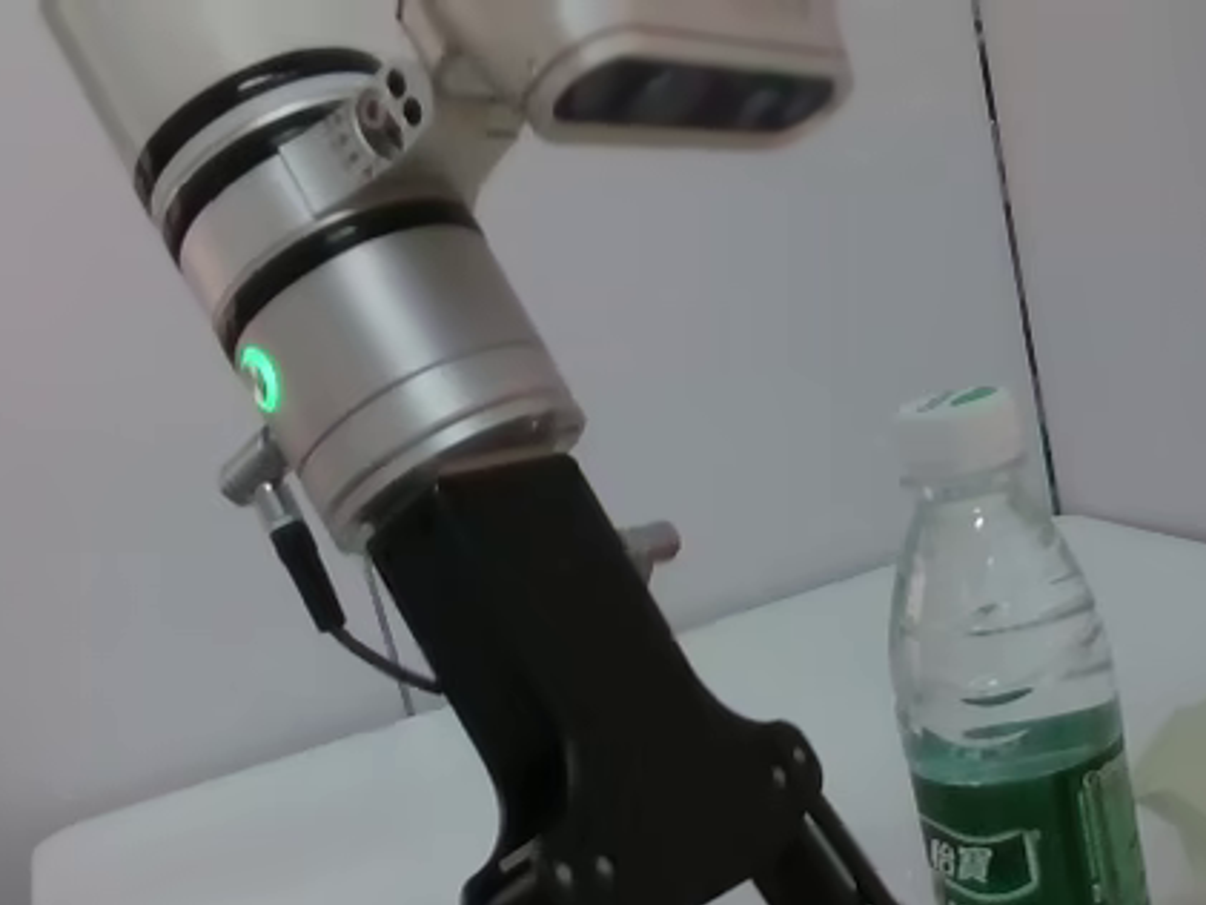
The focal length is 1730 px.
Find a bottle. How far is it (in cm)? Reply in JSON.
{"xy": [1006, 688], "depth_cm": 44.3}
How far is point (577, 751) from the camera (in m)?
0.335
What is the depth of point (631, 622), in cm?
35.2
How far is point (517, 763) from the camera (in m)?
0.343
